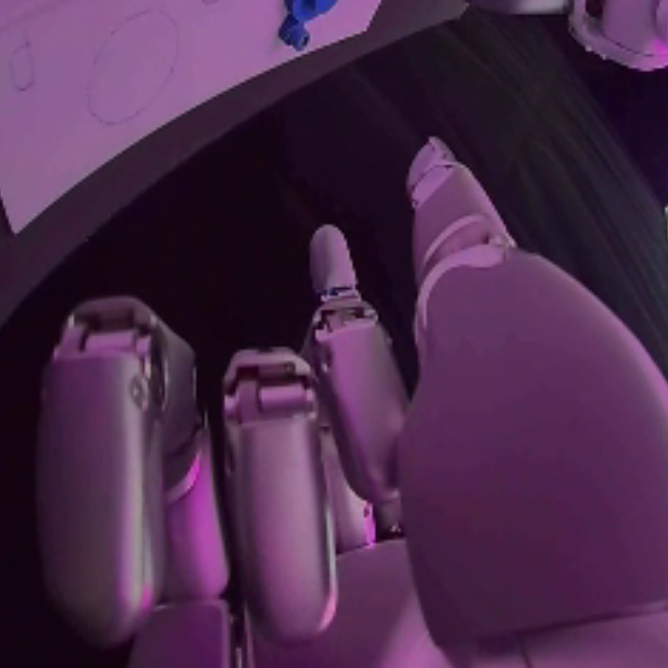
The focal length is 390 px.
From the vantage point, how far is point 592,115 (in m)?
2.030

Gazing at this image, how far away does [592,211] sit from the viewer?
4.854 feet

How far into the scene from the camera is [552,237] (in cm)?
120.3

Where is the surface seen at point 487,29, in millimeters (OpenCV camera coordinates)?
(672, -1178, 1495)

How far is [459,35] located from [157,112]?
147.9 centimetres

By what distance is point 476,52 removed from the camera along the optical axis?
133.7 centimetres

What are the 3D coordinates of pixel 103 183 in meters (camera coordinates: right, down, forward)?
(-0.169, -0.081, 0.249)

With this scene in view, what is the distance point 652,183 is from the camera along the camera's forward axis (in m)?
2.355

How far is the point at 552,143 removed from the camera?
146.2 centimetres

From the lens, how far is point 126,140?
0.764ft

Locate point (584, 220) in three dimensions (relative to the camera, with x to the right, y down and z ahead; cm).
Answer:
(107.3, -40.3, 138.8)

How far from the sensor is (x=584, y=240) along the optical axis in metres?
1.338

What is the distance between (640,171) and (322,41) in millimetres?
3243

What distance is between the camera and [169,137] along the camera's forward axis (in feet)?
0.949
